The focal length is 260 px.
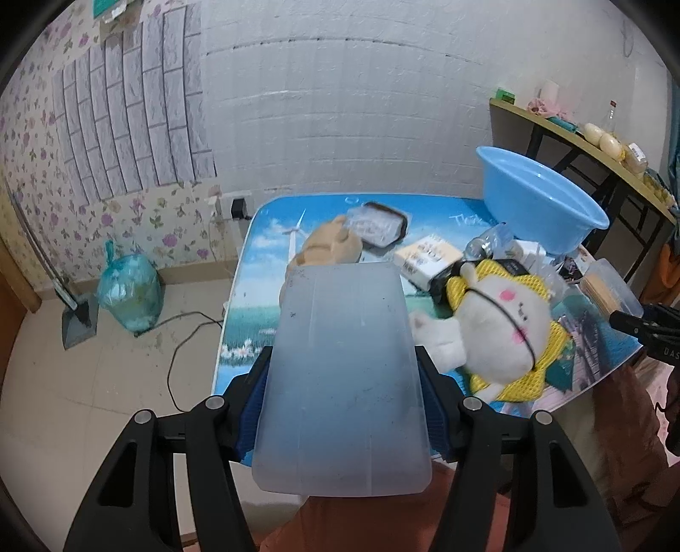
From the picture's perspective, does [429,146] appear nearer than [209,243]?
Yes

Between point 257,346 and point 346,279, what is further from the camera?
point 257,346

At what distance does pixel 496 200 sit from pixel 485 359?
279 mm

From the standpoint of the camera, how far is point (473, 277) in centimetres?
18.8

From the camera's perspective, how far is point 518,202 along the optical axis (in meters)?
0.277

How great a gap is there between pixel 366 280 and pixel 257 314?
0.125 meters

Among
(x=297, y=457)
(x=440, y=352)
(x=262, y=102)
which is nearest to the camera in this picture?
(x=297, y=457)

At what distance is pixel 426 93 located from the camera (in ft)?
1.953

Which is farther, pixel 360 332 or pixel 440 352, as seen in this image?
pixel 440 352

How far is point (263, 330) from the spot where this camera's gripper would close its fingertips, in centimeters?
10.0

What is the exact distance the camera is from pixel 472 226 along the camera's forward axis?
337 mm

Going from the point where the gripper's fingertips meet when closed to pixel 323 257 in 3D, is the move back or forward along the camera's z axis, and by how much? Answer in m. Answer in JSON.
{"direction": "forward", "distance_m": 0.078}

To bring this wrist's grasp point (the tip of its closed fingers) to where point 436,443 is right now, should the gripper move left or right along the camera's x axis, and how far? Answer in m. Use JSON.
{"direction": "right", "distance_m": 0.031}

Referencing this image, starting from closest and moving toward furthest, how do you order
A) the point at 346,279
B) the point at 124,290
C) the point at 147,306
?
the point at 346,279, the point at 124,290, the point at 147,306

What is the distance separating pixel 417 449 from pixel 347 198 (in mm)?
352

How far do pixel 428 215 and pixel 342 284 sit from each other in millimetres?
269

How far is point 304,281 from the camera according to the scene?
0.132 m

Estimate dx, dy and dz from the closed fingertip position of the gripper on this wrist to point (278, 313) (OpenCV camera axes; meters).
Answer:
(-0.054, -0.010, 0.090)

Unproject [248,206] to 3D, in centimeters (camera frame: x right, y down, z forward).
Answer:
(-30.9, -25.9, 80.1)

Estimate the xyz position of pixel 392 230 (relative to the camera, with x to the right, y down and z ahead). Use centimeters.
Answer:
(5.4, -5.6, 26.8)

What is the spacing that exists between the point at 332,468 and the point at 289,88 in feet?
2.535

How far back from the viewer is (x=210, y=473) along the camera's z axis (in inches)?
1.77

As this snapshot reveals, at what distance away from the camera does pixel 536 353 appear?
14.0cm

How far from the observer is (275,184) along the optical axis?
29.99 inches

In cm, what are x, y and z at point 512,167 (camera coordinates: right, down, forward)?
(32.9, -22.3, 38.5)

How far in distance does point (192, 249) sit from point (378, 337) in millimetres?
978

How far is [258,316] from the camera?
8.52 inches
